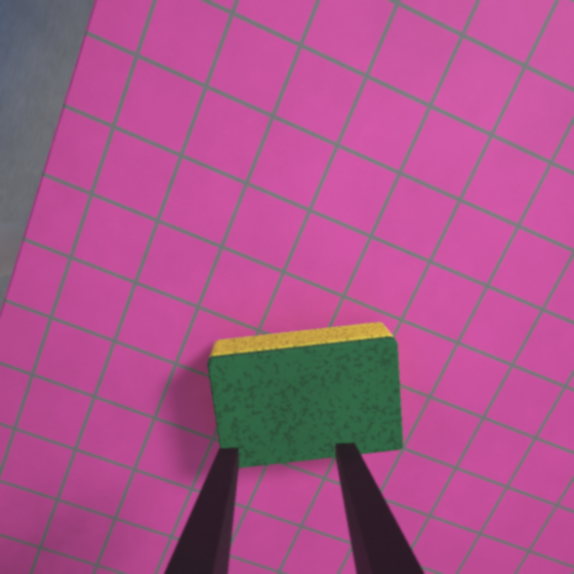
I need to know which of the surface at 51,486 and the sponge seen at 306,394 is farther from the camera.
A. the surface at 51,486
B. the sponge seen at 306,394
A. the surface at 51,486
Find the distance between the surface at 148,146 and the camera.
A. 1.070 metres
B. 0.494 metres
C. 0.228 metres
C. 0.228 metres
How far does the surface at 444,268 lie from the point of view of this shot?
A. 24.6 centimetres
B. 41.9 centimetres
A. 24.6 centimetres
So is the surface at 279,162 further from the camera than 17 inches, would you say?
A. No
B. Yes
A. No
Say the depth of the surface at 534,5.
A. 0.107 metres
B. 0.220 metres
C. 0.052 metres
B. 0.220 metres
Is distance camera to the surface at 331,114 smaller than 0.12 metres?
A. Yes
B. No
B. No
